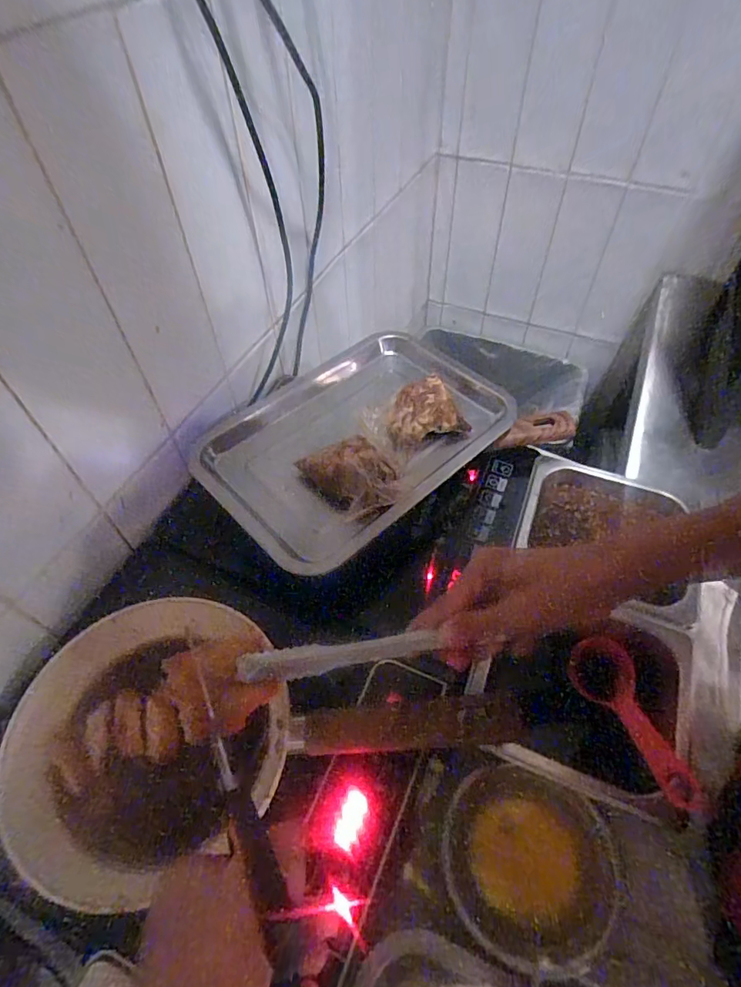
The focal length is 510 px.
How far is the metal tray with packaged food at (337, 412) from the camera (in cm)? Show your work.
Edge pixels: (243, 531), (452, 360)
True size across the line of sight: about 28.4 cm
Apparent size = sqrt((452 - 243)^2 + (531 - 360)^2) = 270 px
Distance from the camera = focal length * true size / apparent size = 510 * 28.4 / 270 = 53.6 cm
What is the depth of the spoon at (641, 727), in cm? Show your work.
Edge pixels: (590, 636), (687, 815)
True size across the line of sight: about 16.9 cm
Apparent size = sqrt((687 - 590)^2 + (815 - 636)^2) = 204 px
Distance from the camera = focal length * true size / apparent size = 510 * 16.9 / 204 = 42.2 cm
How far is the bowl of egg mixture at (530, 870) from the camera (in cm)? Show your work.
Edge pixels: (523, 769), (523, 975)
True size across the line of sight: about 15.6 cm
Apparent size = 975 - 769 = 206 px
Distance from the camera = focal length * true size / apparent size = 510 * 15.6 / 206 = 38.6 cm
